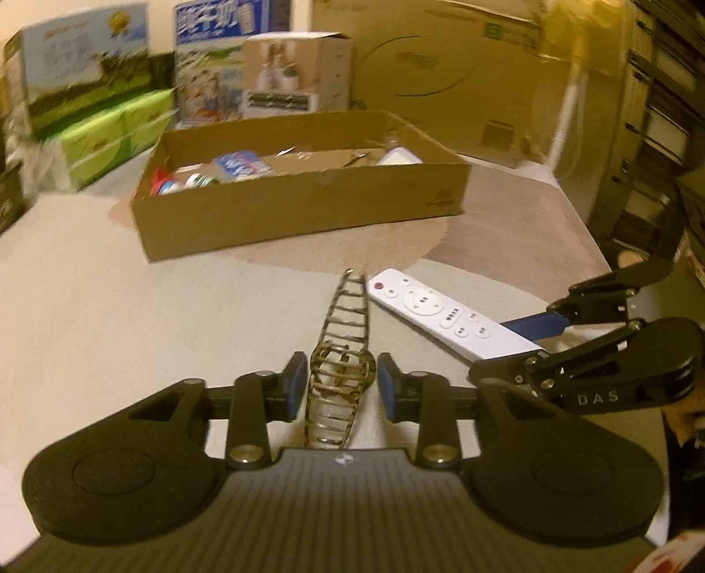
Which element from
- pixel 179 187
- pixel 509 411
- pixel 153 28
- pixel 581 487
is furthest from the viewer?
pixel 153 28

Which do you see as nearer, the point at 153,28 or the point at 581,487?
the point at 581,487

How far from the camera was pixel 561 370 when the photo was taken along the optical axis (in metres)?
0.132

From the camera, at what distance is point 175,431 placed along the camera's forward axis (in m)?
0.062

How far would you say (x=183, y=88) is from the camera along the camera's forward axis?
1.746 feet

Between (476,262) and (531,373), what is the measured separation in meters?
0.167

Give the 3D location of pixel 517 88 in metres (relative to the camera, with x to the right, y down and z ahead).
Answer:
(0.288, -0.316, 0.422)

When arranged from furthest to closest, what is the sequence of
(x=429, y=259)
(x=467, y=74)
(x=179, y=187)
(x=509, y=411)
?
1. (x=467, y=74)
2. (x=429, y=259)
3. (x=179, y=187)
4. (x=509, y=411)

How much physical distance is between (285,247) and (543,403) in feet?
0.818

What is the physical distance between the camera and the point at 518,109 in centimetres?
44.6

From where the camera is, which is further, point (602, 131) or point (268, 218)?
point (602, 131)

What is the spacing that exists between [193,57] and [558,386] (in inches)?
28.17

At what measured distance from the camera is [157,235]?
248 mm

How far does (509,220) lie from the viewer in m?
0.369

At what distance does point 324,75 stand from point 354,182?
0.778 feet

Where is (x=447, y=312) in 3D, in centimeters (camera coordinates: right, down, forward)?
(7.3, 2.3, 22.4)

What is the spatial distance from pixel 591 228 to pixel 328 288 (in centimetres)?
109.6

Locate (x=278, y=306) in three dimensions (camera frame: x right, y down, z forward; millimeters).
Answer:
(-48, 20, 239)

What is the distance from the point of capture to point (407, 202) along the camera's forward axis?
1.060ft

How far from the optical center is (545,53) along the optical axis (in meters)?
0.640

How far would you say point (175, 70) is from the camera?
1.673ft

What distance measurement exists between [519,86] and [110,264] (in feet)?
2.031

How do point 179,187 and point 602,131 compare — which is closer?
point 179,187
